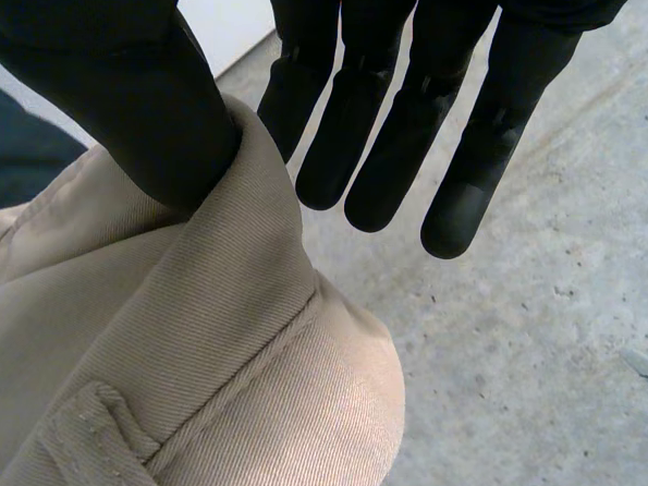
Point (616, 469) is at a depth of 517 millimetres.
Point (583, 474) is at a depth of 525 millimetres.
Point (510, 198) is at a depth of 648 millimetres.
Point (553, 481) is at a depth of 533 millimetres.
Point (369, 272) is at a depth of 685 millimetres.
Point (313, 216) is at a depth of 743 millimetres.
